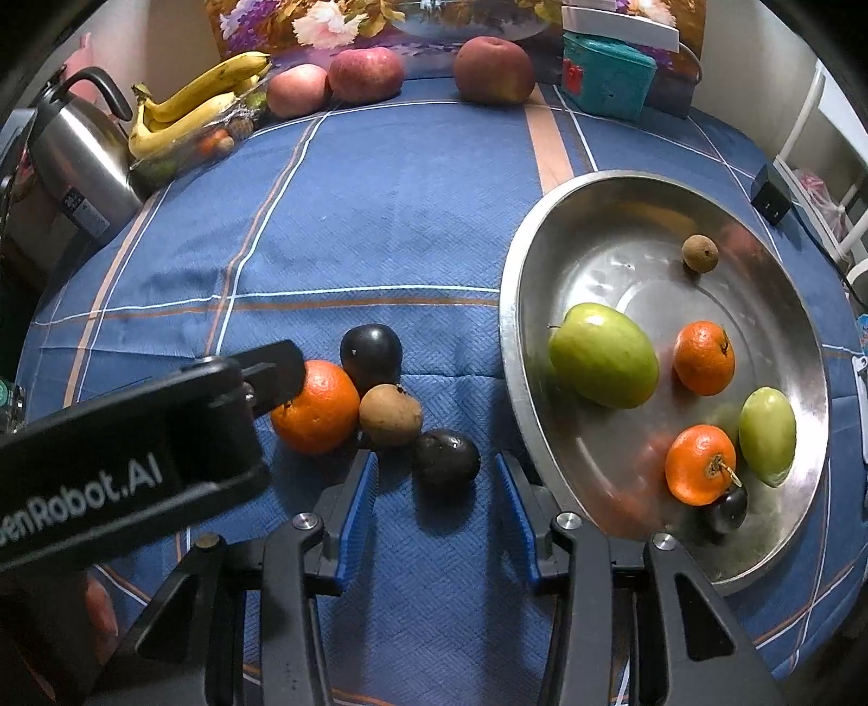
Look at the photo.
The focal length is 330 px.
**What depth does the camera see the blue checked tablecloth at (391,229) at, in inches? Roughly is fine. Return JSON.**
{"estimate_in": 7}

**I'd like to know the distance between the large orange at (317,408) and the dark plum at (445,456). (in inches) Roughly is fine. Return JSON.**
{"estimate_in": 2}

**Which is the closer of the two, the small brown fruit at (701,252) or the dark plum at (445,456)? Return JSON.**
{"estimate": "dark plum"}

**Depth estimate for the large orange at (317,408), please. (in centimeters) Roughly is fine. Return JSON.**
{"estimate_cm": 12}

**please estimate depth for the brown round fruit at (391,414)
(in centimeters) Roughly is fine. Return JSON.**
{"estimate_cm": 13}

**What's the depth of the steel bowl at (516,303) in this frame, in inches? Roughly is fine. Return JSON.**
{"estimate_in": 5}

